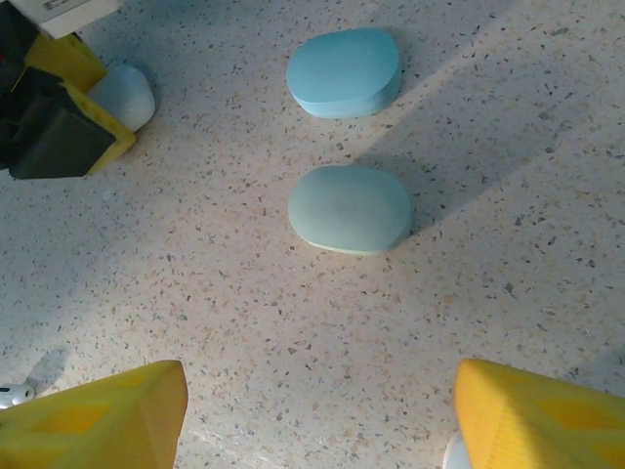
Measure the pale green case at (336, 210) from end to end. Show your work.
Real size ≈ 5.9 cm
Opposite edges: (288, 210), (413, 210)
Size in pixels = 413 - 288 = 125 px
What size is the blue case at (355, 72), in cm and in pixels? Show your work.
Real size ≈ 5.9 cm
Opposite edges: (287, 83), (401, 66)
Size in pixels = √((401 - 287)² + (83 - 66)²) = 115 px
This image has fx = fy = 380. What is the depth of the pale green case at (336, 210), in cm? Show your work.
Distance from the camera = focal length · real size / size in pixels = 380 · 5.9 / 125 = 17.9 cm
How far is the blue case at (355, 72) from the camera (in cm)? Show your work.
Distance from the camera = focal length · real size / size in pixels = 380 · 5.9 / 115 = 19.5 cm
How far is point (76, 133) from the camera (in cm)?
20.3
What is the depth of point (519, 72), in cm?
18.8
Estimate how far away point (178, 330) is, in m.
0.225
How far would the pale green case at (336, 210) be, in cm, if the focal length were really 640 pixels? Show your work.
Distance from the camera = focal length · real size / size in pixels = 640 · 5.9 / 125 = 30.2 cm
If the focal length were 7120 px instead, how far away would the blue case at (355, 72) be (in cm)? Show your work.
Distance from the camera = focal length · real size / size in pixels = 7120 · 5.9 / 115 = 365.3 cm
